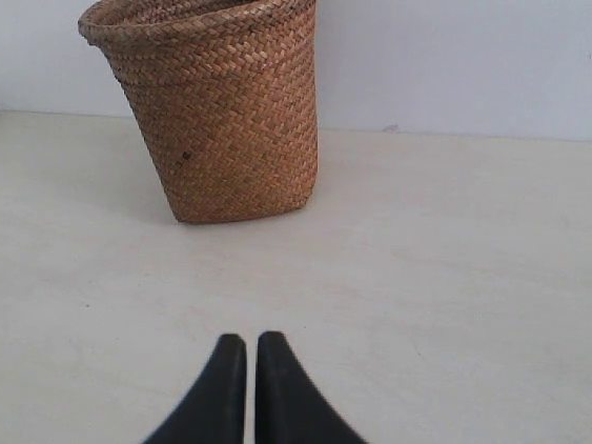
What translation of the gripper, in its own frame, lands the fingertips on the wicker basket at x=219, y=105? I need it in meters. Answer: left by 0.028 m, then up by 0.011 m, then forward by 0.410 m
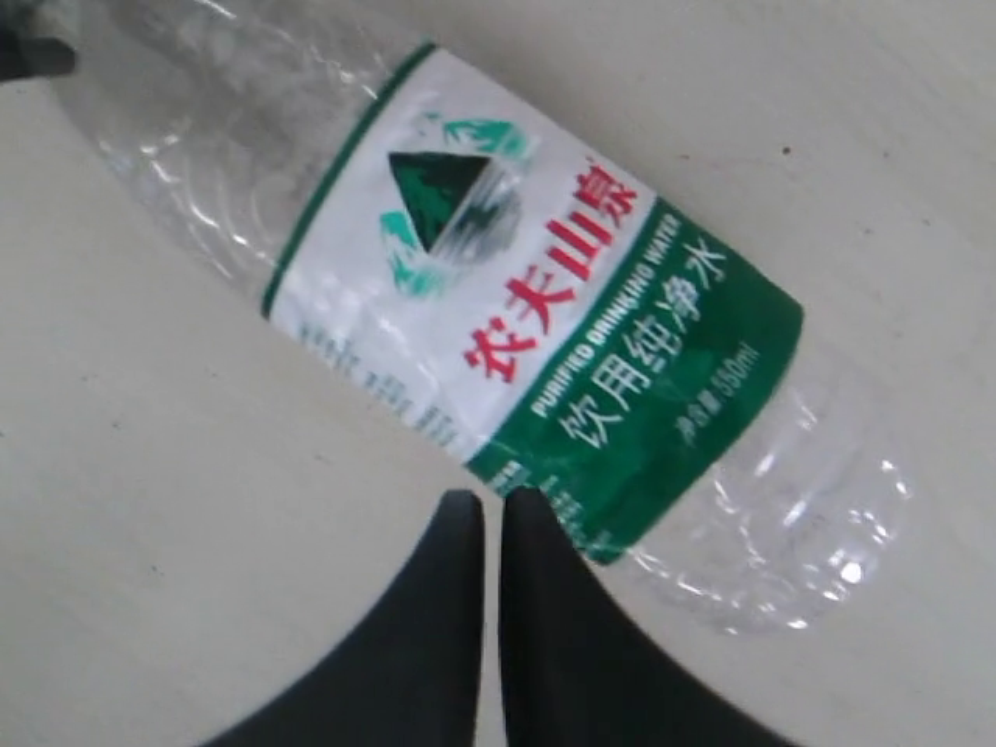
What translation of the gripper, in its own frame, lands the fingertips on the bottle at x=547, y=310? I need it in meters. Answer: right by 0.011 m, then up by 0.025 m, then forward by 0.042 m
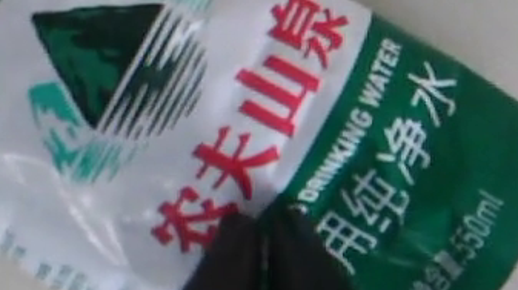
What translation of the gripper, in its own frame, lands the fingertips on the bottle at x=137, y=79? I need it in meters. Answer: left by 0.021 m, then up by 0.029 m, then forward by 0.008 m
